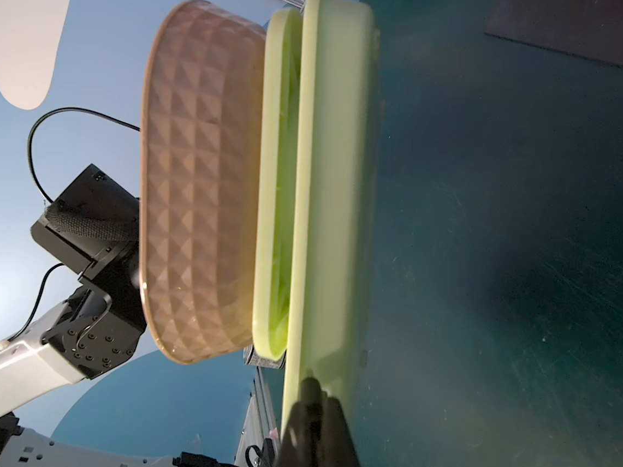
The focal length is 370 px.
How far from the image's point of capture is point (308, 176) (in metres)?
0.104

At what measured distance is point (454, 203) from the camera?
0.284 metres

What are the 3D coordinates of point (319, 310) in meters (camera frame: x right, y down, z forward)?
(0.002, 0.021, 0.110)

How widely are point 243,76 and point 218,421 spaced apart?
35.10 inches

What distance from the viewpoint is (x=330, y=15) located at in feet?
0.331

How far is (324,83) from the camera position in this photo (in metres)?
0.102

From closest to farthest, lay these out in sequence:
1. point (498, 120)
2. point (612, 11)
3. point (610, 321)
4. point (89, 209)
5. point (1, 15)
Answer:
1. point (610, 321)
2. point (612, 11)
3. point (498, 120)
4. point (89, 209)
5. point (1, 15)

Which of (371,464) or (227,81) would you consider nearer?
(227,81)

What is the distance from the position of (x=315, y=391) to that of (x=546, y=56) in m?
0.241

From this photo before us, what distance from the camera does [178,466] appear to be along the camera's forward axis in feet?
1.629

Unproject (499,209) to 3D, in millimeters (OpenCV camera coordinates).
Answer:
(122, -15, 239)

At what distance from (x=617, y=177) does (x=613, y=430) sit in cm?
10.5

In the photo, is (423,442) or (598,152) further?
(423,442)

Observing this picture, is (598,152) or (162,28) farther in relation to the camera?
(598,152)

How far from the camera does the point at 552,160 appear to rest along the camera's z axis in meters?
0.209

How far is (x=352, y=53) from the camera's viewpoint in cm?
10.3

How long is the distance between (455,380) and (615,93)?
0.583ft

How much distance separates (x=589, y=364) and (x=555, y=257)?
5.0 cm

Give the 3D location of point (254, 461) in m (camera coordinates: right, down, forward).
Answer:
(-0.096, 0.360, 0.639)

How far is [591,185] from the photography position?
0.185m

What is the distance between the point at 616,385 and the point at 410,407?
151 millimetres

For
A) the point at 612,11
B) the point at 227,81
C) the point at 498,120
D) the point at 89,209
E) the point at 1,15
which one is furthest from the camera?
the point at 1,15

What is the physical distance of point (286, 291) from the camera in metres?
0.120
